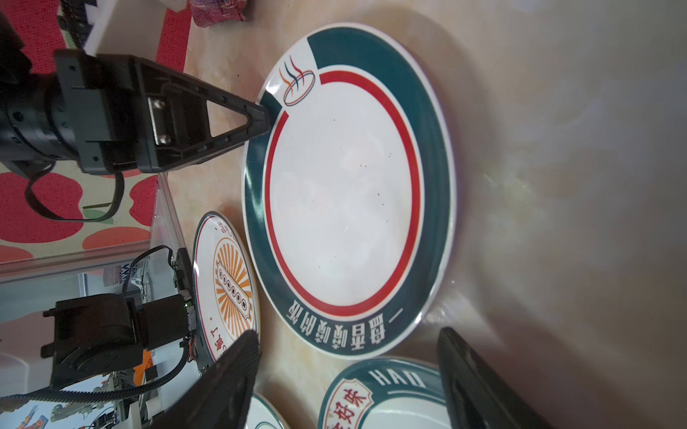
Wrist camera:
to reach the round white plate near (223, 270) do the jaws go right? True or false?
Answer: false
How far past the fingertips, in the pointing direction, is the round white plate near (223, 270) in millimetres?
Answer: That'd be 166 mm.
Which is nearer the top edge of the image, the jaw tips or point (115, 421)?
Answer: The jaw tips are closer to the top edge than point (115, 421).
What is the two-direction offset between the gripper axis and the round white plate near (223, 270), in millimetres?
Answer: It's 148 mm to the left and 109 mm down in the gripper's frame.
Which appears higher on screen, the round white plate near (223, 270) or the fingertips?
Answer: In the photo, the round white plate near (223, 270) appears higher than the fingertips.
